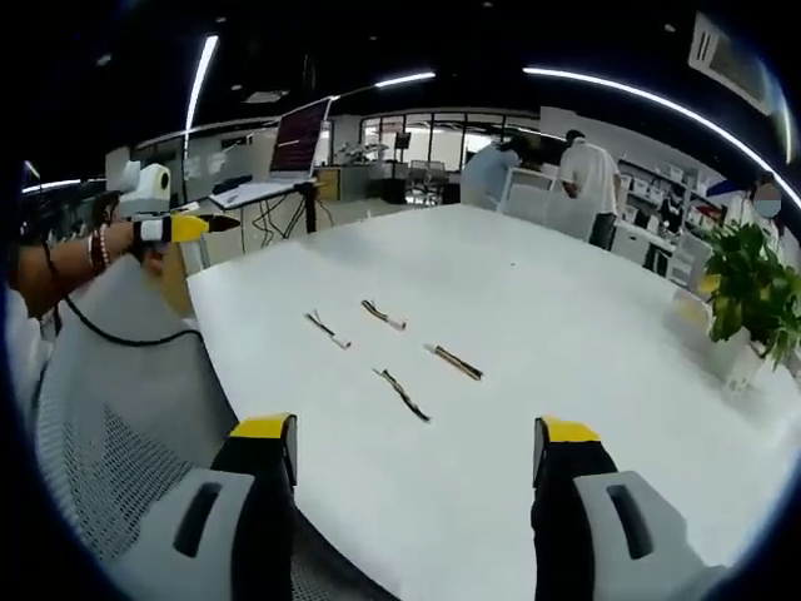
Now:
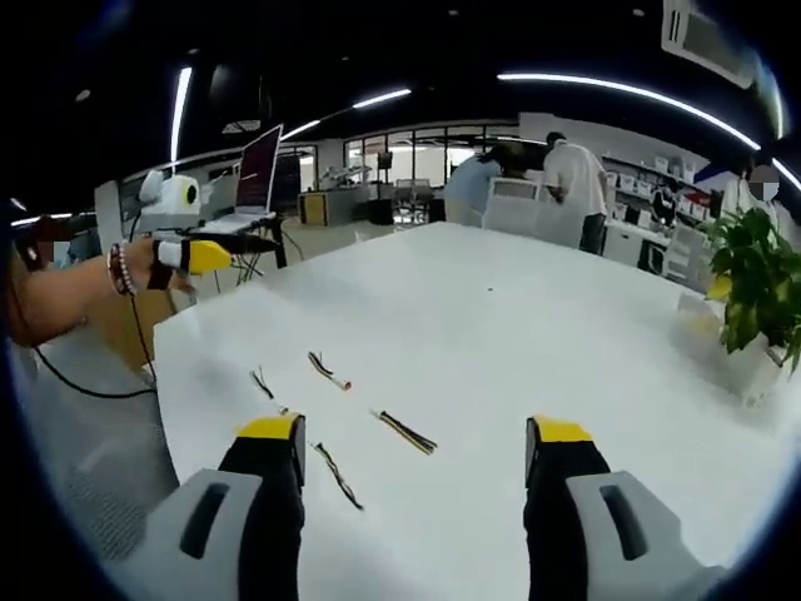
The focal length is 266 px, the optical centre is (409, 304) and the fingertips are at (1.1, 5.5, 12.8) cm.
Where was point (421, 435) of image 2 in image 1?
[470, 365]
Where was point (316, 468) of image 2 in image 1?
[381, 391]
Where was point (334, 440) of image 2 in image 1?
[398, 366]
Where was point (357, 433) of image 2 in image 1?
[415, 362]
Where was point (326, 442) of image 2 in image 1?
[390, 368]
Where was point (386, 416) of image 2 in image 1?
[440, 349]
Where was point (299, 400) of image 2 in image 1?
[358, 336]
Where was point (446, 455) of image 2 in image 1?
[491, 382]
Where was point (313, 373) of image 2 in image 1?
[368, 316]
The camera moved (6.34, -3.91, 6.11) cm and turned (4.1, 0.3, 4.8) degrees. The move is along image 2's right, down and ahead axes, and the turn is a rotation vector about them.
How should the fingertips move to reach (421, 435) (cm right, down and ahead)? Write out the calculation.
In image 1: (470, 365)
Lens distortion: too large to triangulate
Depth by eye ≈ 23.6 cm
Right of the camera ≈ 1.1 cm
Down from the camera ≈ 12.7 cm
From the fingertips = (right, down, depth) - fingertips = (1.1, 12.7, 23.6) - (1.1, 5.5, 12.8) = (0.0, 7.2, 10.8) cm
Between the fingers? no
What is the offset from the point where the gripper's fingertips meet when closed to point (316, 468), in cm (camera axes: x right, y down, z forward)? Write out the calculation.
In image 1: (381, 391)
Lens distortion: too large to triangulate
Depth by eye ≈ 19.6 cm
Right of the camera ≈ -8.5 cm
Down from the camera ≈ 14.9 cm
From the fingertips = (right, down, depth) - fingertips = (-8.5, 14.9, 19.6) - (1.1, 5.5, 12.8) = (-9.6, 9.4, 6.8) cm
Between the fingers? no
